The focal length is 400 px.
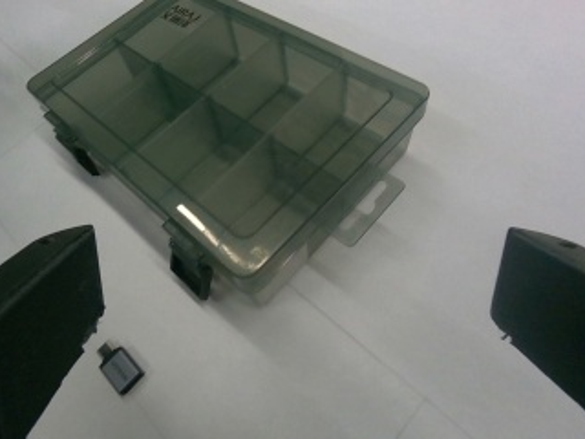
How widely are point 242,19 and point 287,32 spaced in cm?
3.8

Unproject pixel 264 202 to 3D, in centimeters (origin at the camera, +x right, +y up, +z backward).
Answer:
(-1.7, 1.0, -23.2)

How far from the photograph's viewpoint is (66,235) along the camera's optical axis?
0.081 metres

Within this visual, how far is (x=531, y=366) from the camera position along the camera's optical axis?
0.597ft

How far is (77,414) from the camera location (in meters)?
0.185

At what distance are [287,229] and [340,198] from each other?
0.030m

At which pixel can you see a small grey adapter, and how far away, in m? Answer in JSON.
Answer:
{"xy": [119, 372], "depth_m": 0.185}

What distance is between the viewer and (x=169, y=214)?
178mm

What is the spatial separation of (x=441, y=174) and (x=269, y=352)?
0.136 metres

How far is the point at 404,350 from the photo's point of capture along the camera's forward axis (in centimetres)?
18.9

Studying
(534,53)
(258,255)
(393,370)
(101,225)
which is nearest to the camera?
(258,255)

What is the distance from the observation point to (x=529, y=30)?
27.9 centimetres

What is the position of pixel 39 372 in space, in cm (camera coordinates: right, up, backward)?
(-4.4, -2.6, -6.5)

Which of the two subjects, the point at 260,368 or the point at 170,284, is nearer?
the point at 260,368

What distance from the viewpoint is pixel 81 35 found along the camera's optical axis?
1.078ft

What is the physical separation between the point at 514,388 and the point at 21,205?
0.294 m

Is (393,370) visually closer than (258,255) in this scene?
No

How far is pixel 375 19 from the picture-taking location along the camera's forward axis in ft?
0.985

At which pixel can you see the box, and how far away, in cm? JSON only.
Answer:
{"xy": [229, 138], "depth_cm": 24.5}
